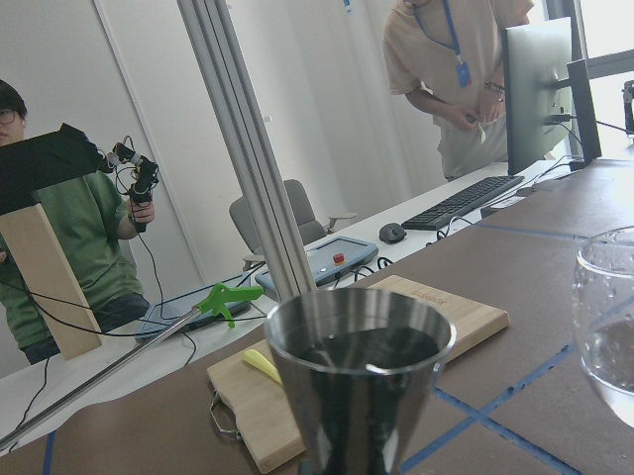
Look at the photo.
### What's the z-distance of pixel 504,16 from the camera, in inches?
56.0in.

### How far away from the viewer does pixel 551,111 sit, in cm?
119.7cm.

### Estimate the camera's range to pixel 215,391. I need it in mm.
588mm.

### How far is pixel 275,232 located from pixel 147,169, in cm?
72.2cm.

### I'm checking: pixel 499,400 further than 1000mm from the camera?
No.

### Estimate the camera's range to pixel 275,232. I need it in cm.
72.3cm.

